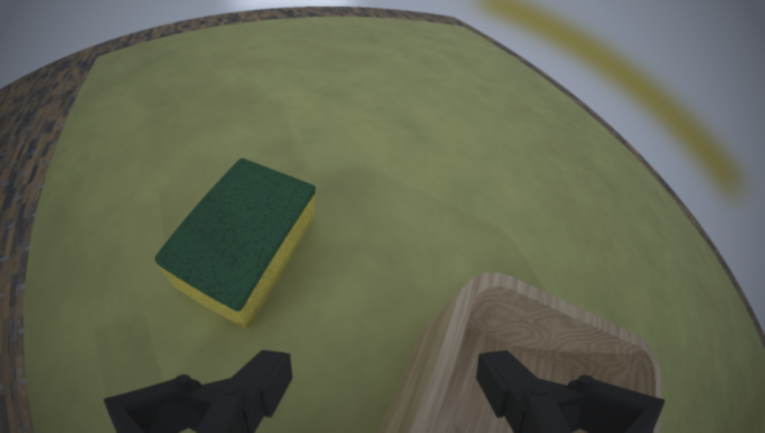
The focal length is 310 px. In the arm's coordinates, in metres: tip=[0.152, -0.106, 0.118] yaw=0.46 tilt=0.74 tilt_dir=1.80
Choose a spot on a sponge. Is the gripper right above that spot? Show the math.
Sponge: at (239, 240)
Spot straight below the gripper: (356, 393)
Offset right in the picture: about -0.073 m
Offset up in the picture: about 0.067 m
Picture right, in the arm's axes = (cos(yaw), sin(yaw)) = (cos(0.46), sin(0.46)) = (0.896, 0.444)
Picture up, in the arm's axes = (-sin(yaw), cos(yaw)) = (-0.444, 0.896)
Move = offset right * picture right + offset up * picture up = -0.073 * (0.896, 0.444) + 0.067 * (-0.444, 0.896) = (-0.095, 0.028) m
Goal = tip + move = (0.152, -0.106) + (-0.095, 0.028) = (0.057, -0.078) m
Distance to move = sqrt((-0.095)^2 + 0.028^2) = 0.099 m
Lined up (within 0.02 m)? 0.099 >= 0.02, so no
